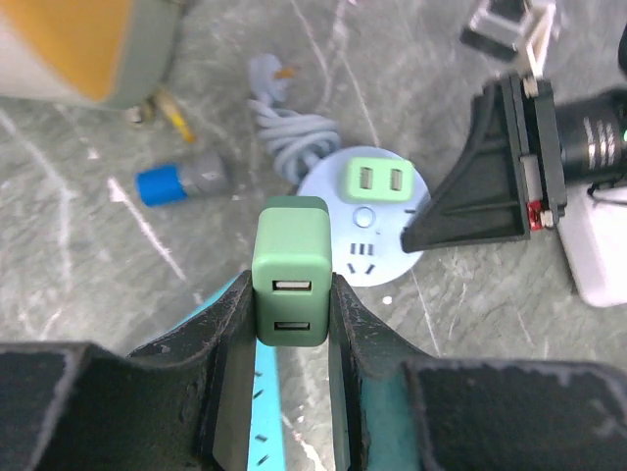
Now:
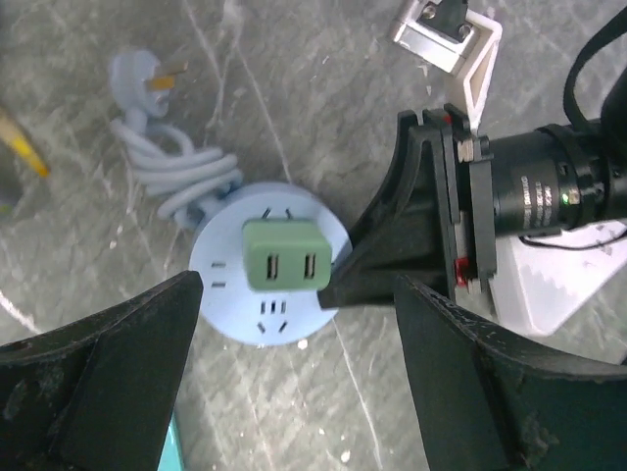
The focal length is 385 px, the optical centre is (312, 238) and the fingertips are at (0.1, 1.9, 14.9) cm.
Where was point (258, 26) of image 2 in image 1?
[359, 41]
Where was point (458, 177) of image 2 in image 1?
[525, 114]
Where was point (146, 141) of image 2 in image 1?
[270, 110]
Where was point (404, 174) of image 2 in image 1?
[478, 126]
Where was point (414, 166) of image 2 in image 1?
[487, 112]
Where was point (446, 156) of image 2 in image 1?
[514, 95]
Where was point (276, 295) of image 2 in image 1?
[365, 238]
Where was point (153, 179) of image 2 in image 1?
[272, 134]
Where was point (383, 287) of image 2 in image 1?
[462, 229]
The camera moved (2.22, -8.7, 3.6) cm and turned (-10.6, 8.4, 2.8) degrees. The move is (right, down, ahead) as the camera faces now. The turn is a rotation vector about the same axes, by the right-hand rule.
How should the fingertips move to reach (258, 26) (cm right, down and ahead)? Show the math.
In image 1: (359, 41)
Lens distortion: small
Corrected for the turn = (359, 41) rotated by (10.6, -8.4, -2.8) degrees = (292, -59)
Parallax in y = -59 - 26 = -85 px
Pixels from centre = -59 - 238 = -297 px
Depth = (focal length * move down - pixels from centre * move ahead) / parallax = (385 * (-8.7) - (-297) * 3.6) / (-85) = (-3349.5 - (-1069.2)) / (-85) = -2280.3 / (-85) = 26.8 cm
Right of the camera = (x - centre x) * depth / focal length = (258 - 312) * 26.8 / 385 = -3.8 cm
Down from the camera = (y - centre y) * depth / focal length = (26 - 238) * 26.8 / 385 = -14.8 cm
From the fingertips = (right, down, depth) - fingertips = (-3.8, -14.8, 26.8) - (0.1, 1.9, 14.9) = (-3.9, -16.7, 11.9) cm
If I closed now, would that point be between the fingertips? no
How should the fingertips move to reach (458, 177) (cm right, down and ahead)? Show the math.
In image 1: (525, 114)
Lens distortion: small
Corrected for the turn = (525, 114) rotated by (10.6, -8.4, -2.8) degrees = (462, 32)
Parallax in y = 32 - 177 = -145 px
Pixels from centre = 32 - 238 = -206 px
Depth = (focal length * move down - pixels from centre * move ahead) / parallax = (385 * (-8.7) - (-206) * 3.6) / (-145) = (-3349.5 - (-741.6)) / (-145) = -2607.9 / (-145) = 18.0 cm
Right of the camera = (x - centre x) * depth / focal length = (458 - 312) * 18.0 / 385 = 6.8 cm
Down from the camera = (y - centre y) * depth / focal length = (177 - 238) * 18.0 / 385 = -2.9 cm
From the fingertips = (right, down, depth) - fingertips = (6.8, -2.9, 18.0) - (0.1, 1.9, 14.9) = (6.7, -4.8, 3.1) cm
If I closed now, would that point be between the fingertips? no
